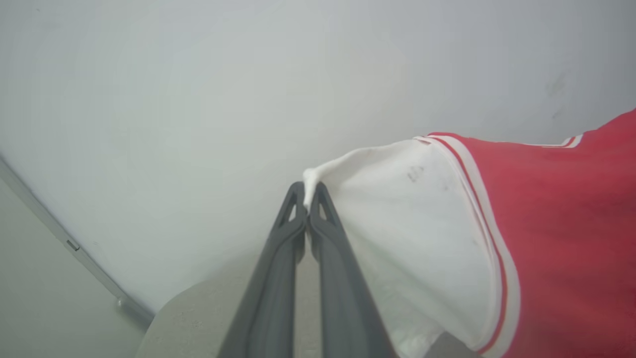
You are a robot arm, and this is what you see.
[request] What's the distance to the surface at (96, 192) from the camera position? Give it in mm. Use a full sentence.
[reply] The surface at (96, 192) sits 566 mm from the camera.
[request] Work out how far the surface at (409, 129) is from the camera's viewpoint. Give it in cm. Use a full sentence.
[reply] The estimated depth of the surface at (409, 129) from the camera is 61.3 cm.
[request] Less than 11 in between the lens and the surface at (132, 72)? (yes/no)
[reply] no
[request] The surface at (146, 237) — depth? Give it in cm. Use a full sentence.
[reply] The surface at (146, 237) appears at a camera distance of 63.4 cm.
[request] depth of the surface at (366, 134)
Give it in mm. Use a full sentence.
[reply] From the lens, the surface at (366, 134) is about 603 mm away.
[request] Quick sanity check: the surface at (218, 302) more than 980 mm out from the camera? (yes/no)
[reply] no
